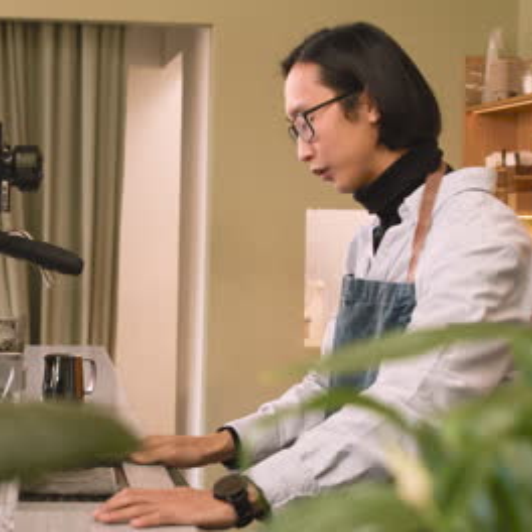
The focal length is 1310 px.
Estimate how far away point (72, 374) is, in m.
2.539
